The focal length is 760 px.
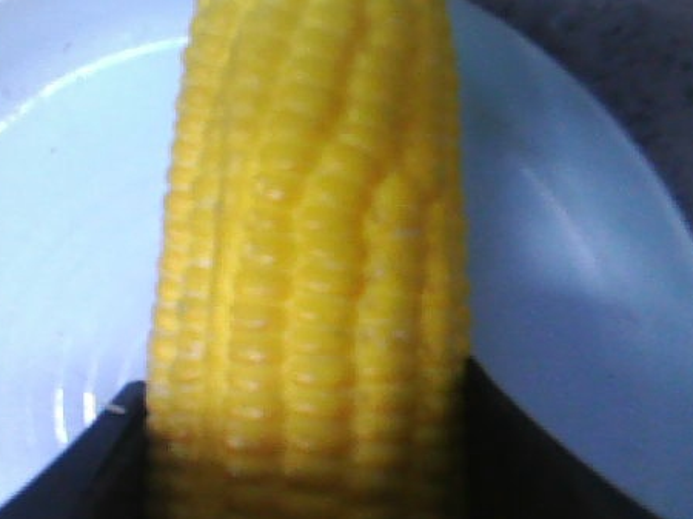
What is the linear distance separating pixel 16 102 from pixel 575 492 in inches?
5.21

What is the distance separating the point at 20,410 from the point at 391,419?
0.099 meters

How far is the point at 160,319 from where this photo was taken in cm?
10.2

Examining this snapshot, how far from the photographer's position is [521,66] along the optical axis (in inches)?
5.56

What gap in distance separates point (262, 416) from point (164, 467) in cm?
1.5

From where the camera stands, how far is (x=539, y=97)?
142mm

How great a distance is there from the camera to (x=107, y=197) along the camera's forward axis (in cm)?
15.9

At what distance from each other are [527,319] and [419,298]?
2.27 inches

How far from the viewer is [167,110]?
6.20 inches

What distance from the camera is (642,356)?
143 millimetres

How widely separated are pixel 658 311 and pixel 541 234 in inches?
0.95

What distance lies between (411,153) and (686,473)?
8.2cm

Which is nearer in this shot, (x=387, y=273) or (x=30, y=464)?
(x=387, y=273)

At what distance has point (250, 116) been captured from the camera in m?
0.098

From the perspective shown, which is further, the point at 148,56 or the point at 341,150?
the point at 148,56

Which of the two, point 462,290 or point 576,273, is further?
point 576,273

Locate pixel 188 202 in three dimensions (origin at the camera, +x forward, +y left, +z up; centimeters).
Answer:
(10.3, 2.2, 0.8)

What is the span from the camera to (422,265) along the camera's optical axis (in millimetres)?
100

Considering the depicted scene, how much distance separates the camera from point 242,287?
0.306ft

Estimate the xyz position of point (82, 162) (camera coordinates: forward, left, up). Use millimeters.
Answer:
(159, 57, 21)

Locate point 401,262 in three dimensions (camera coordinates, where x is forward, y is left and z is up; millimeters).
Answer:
(98, -7, 0)
